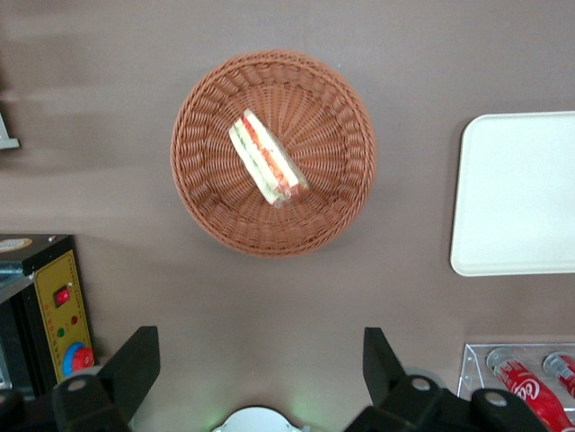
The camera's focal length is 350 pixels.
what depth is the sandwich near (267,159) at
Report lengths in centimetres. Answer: Approx. 45.4 centimetres
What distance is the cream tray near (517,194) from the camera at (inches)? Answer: Approx. 22.1 inches
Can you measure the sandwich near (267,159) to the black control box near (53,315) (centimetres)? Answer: Approx. 41.2 centimetres
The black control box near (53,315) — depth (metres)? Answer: Approx. 0.534 metres
